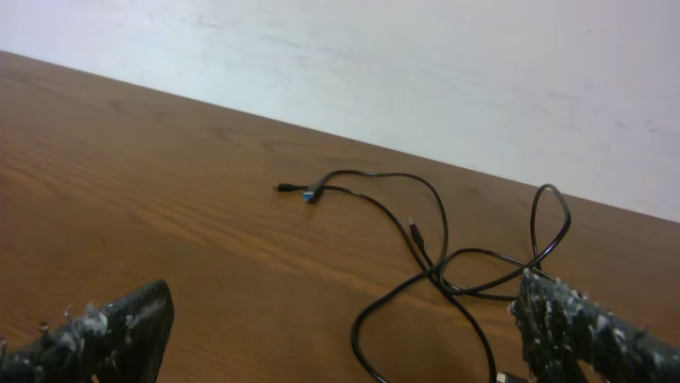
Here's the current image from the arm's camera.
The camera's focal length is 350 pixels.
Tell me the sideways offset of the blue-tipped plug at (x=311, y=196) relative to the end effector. left 3.4 cm
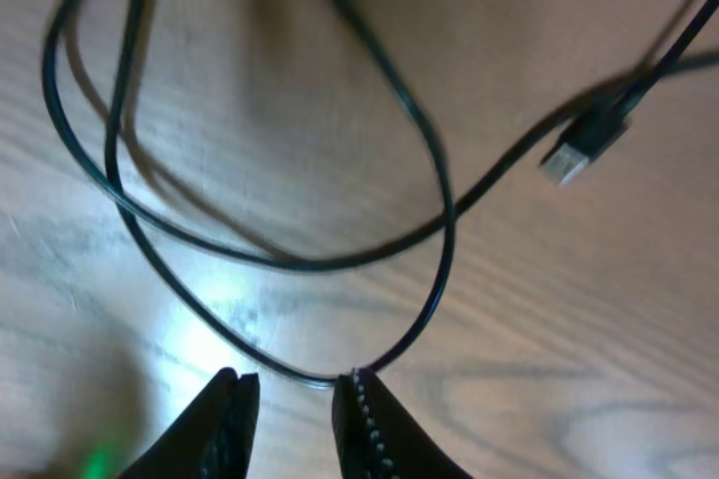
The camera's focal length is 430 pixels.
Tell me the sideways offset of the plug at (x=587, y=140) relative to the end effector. right 12.3 cm
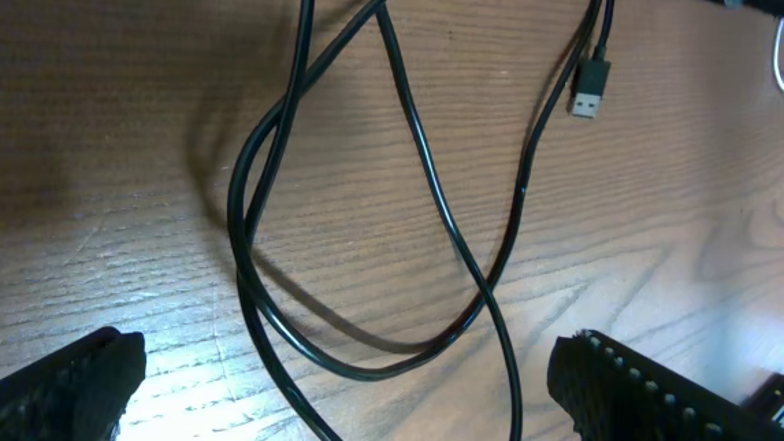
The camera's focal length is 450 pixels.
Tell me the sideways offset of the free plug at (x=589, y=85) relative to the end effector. right 13.5 cm
